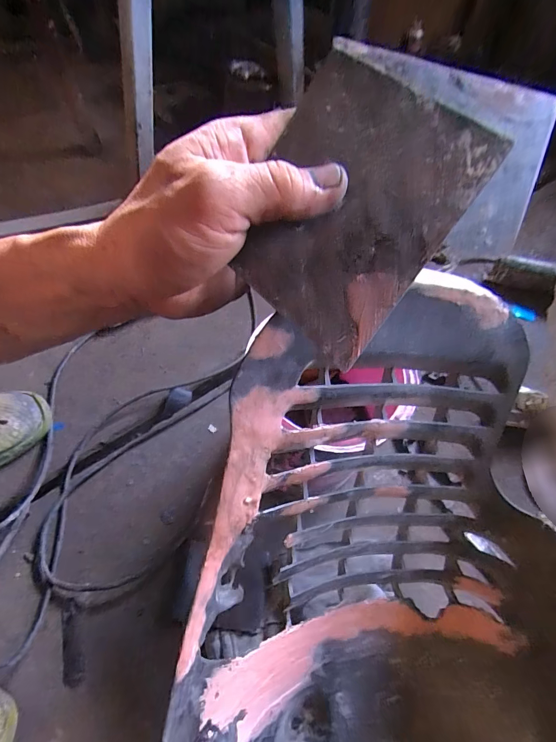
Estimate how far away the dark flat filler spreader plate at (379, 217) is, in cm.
16.2
